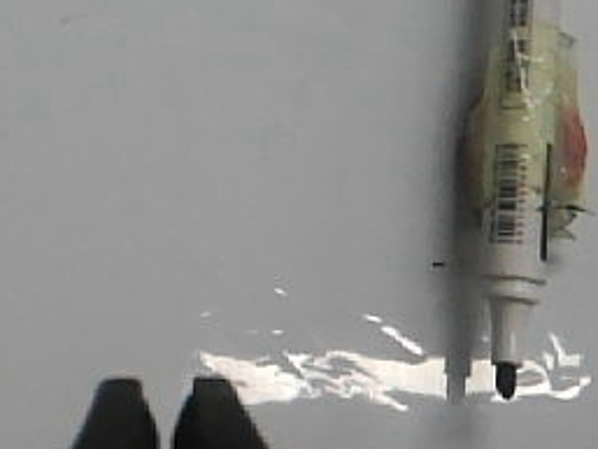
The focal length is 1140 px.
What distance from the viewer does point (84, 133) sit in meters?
0.281

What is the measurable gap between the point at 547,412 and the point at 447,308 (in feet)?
0.109

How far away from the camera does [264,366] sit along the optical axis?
0.279 metres

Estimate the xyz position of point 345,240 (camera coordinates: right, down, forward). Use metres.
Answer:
(0.011, 0.004, 0.287)

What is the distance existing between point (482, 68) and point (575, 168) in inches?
1.40

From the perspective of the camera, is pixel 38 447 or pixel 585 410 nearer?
pixel 38 447

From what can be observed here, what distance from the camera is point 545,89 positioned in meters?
0.274

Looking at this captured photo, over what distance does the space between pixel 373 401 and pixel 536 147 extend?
0.071 metres

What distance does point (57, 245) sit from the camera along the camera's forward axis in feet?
0.903

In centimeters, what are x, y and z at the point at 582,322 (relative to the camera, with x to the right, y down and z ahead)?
(6.8, 2.3, 29.3)

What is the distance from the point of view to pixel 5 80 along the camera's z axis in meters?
0.281

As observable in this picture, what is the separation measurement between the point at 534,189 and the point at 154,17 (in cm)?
10.2

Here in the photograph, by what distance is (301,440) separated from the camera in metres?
0.278

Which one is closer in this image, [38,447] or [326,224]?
[38,447]

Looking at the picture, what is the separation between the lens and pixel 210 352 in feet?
0.909

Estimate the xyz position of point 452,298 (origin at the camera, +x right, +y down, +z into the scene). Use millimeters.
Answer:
(37, 18, 289)

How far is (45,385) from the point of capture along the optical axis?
26.9cm

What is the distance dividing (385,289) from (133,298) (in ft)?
0.201

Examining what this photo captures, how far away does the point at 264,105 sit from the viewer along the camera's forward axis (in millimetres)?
290

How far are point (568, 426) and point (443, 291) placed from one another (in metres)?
0.042
